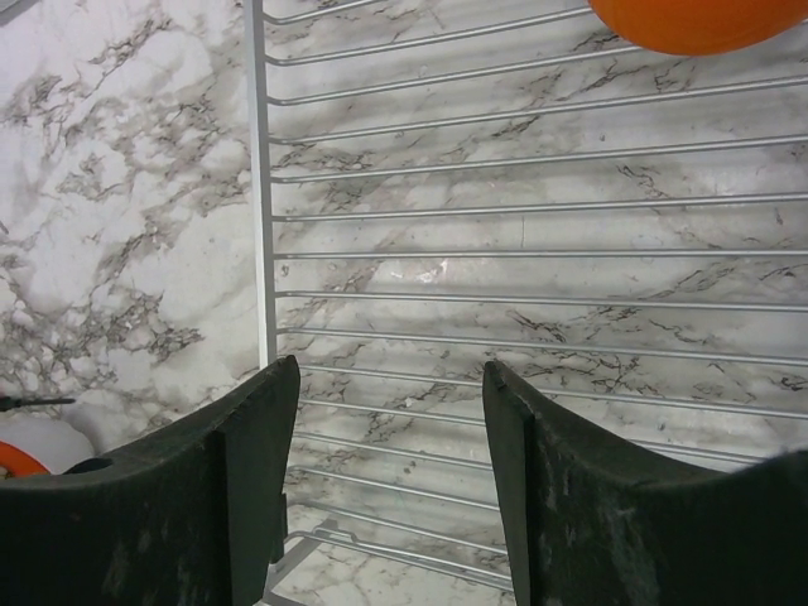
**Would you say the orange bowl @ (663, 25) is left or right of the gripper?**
Right.

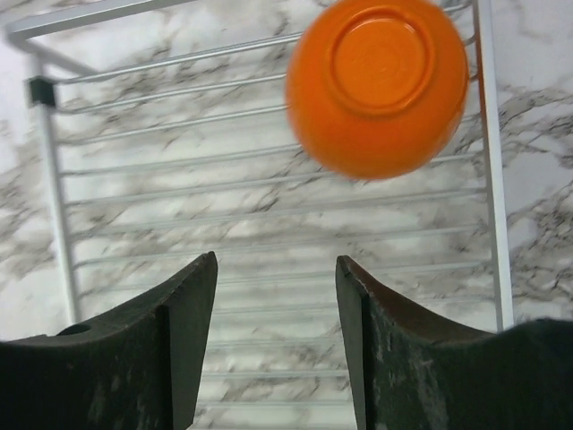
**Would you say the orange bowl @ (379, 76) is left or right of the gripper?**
Right.

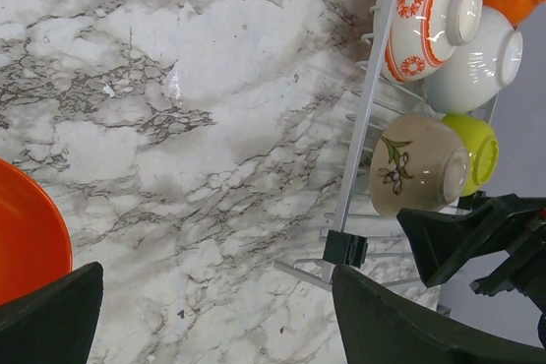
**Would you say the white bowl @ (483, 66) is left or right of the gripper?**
Right.

